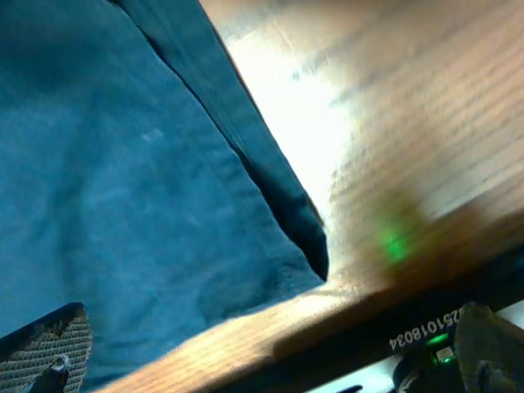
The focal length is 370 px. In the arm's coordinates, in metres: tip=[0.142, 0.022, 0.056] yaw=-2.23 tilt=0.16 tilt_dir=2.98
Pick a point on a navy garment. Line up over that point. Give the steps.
Navy garment: pixel (107, 194)
Where the gripper would land: (259, 199)
Offset right in the image ≈ -0.062 m
Offset up in the image ≈ 0.000 m
Image right, in the arm's axes = (cos(yaw), sin(yaw)) = (cos(-2.23), sin(-2.23)) = (-0.612, -0.790)
Image up, in the arm's axes = (-sin(yaw), cos(yaw)) = (0.790, -0.612)
Move = offset right × image right + offset up × image up = -0.062 × (-0.612, -0.790) + 0.000 × (0.790, -0.612) = (0.038, 0.049) m
Target = tip + move = (0.142, 0.022) + (0.038, 0.049) = (0.180, 0.071) m
Length of the move = √(0.038² + 0.049²) = 0.062 m
Lined up to begin with (within 0.02 m)? 0.062 ≥ 0.02, so no
